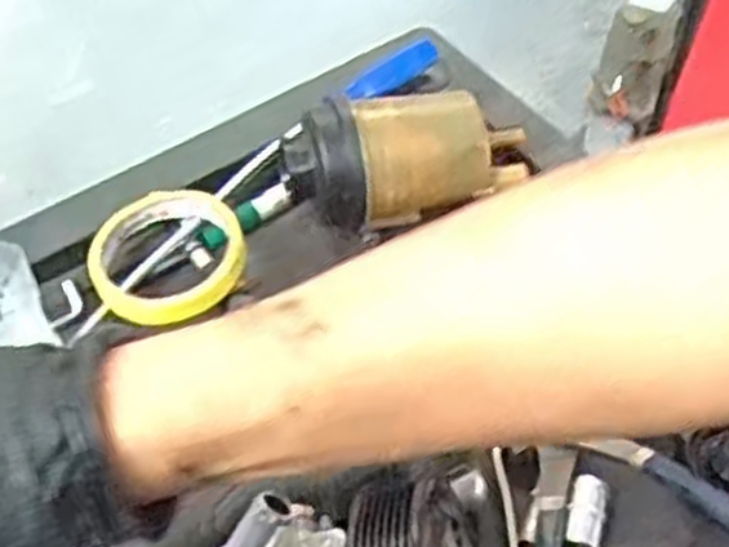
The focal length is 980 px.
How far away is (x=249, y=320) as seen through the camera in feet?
0.844

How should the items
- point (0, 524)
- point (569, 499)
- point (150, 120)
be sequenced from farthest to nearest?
point (150, 120) > point (569, 499) > point (0, 524)

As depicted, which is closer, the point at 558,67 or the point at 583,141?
the point at 583,141

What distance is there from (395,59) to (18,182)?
151.4cm

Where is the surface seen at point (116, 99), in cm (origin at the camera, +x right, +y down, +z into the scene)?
(-50.5, -35.4, 203.1)

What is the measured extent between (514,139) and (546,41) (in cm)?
160.5

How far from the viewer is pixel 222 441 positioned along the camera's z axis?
257mm

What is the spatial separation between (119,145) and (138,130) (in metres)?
0.050

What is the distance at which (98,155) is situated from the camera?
6.690 ft

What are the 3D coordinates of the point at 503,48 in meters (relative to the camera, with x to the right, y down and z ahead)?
(0.297, -0.480, 2.088)

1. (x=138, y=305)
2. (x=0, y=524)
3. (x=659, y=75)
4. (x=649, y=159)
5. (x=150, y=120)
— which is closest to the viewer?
(x=0, y=524)

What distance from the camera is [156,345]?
25.7 cm

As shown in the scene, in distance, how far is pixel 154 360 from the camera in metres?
0.255

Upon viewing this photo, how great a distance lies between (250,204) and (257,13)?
1497 mm

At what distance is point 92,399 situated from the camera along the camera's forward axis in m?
0.252

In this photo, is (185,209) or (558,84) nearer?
(185,209)

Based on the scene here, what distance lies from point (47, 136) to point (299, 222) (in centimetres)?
151.4

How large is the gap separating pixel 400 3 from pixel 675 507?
166.9 centimetres

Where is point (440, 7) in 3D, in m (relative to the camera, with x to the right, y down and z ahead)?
(0.158, -0.553, 2.038)

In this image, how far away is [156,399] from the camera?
25.4cm

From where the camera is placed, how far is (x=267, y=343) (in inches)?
10.09

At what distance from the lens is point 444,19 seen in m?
2.048

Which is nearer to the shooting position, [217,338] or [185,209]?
[217,338]
